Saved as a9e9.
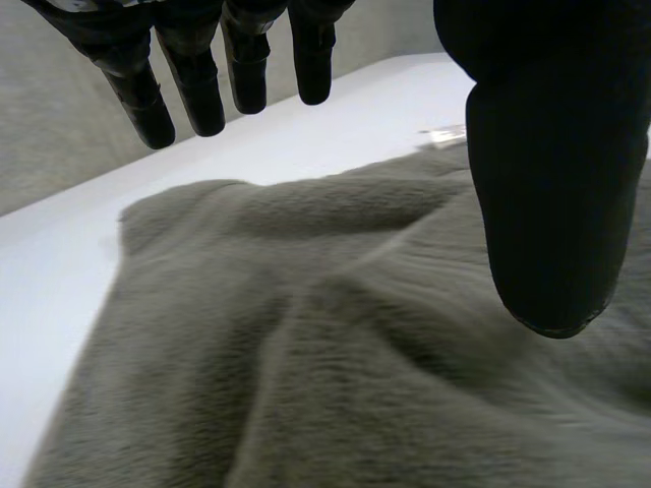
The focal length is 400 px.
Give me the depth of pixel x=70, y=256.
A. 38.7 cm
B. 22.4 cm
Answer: A
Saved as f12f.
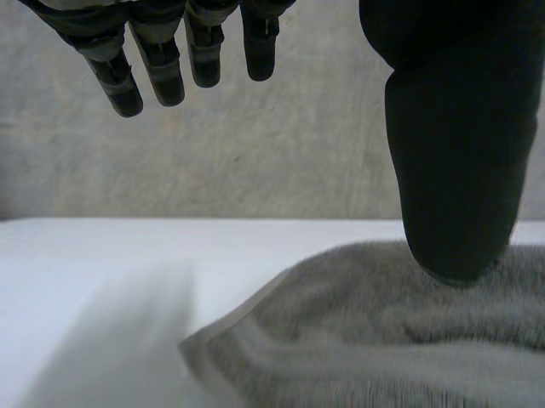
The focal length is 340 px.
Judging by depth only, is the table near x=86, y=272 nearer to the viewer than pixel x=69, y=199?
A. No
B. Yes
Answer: B
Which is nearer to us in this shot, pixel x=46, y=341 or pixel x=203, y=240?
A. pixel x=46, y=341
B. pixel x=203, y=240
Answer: A
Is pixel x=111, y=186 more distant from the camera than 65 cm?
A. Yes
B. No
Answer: B
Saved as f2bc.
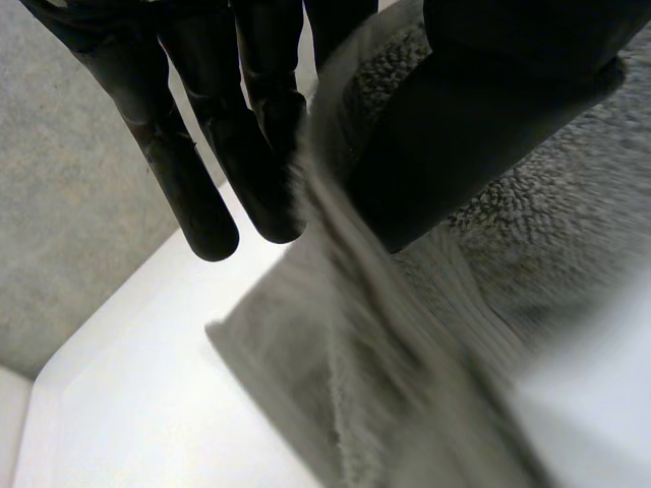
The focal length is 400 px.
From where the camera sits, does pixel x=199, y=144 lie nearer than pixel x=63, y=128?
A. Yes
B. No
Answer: B
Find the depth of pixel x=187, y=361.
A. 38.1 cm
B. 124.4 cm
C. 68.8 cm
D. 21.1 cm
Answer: A
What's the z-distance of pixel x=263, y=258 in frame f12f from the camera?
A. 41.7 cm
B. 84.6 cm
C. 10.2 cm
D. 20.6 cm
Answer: A
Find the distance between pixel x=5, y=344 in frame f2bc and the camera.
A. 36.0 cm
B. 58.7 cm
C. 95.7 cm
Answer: B
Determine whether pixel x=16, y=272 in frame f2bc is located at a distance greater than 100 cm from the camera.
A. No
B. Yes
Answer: A
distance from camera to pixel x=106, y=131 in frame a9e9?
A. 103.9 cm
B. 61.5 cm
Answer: B
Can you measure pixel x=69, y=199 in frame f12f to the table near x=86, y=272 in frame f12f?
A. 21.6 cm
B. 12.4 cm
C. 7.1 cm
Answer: A
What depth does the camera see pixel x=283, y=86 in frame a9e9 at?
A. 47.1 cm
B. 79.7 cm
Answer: B
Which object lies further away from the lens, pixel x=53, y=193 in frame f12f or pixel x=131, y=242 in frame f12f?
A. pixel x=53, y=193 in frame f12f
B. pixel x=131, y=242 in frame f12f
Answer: A
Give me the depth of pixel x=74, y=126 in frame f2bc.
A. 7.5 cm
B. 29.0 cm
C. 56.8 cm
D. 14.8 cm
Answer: C
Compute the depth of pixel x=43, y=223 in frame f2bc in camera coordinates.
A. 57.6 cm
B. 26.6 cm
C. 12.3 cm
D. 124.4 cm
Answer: A
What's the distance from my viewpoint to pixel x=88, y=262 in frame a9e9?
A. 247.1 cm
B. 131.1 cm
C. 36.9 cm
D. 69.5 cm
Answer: C
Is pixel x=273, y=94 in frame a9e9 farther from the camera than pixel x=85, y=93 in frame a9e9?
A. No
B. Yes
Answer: B
